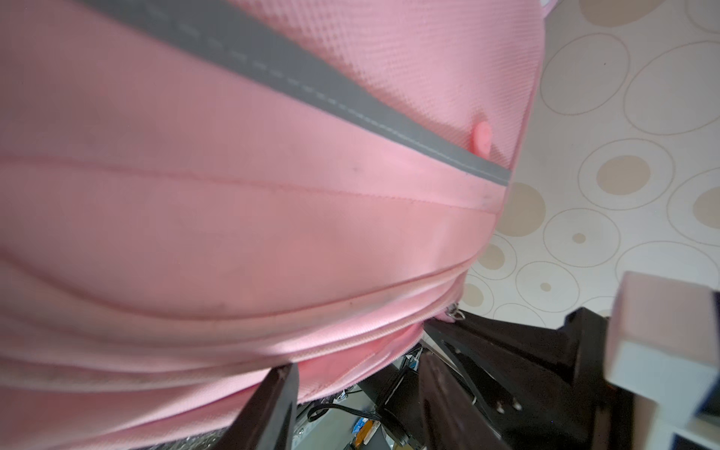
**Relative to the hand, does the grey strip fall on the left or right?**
Left

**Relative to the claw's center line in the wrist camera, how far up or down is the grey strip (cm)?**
9.7cm up

